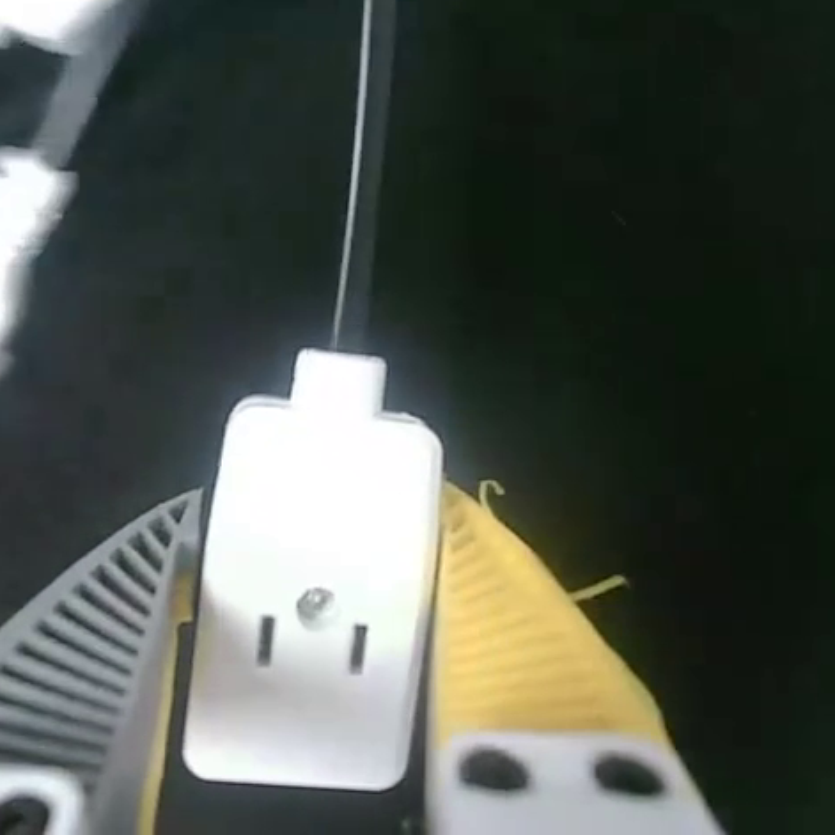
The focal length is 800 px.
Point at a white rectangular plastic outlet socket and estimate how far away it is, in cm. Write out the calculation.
Pixel: (321, 538)
Opposite edges: (296, 786), (342, 356)
Apparent span = sqrt((342 - 296)^2 + (786 - 356)^2) = 432 px
Actual span: about 6.1 cm
Depth = focal length * actual span / apparent span = 800 * 6.1 / 432 = 11.3 cm
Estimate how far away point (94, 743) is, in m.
0.081
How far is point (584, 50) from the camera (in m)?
0.148
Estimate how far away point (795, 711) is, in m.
0.173
